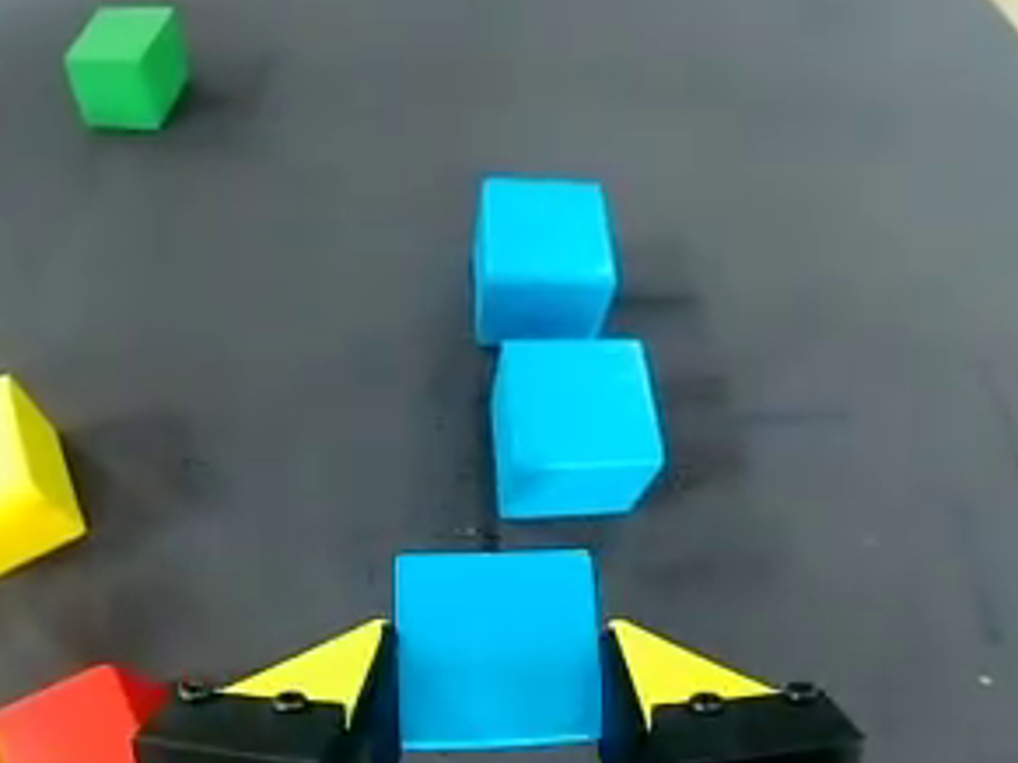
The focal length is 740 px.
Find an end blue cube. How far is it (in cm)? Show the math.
Pixel: (568, 407)
Opposite edges: (572, 345), (582, 516)
Apparent span = √((582 − 572)² + (516 − 345)²) = 171 px
Real span ≈ 3.6 cm
Depth = focal length × real span / apparent span = 740 × 3.6 / 171 = 15.6 cm
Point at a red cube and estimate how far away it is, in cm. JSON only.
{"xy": [64, 740], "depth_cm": 9.6}
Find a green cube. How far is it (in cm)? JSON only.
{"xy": [127, 57], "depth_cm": 18.8}
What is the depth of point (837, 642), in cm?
14.9
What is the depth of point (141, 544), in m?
0.144
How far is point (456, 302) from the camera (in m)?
0.186
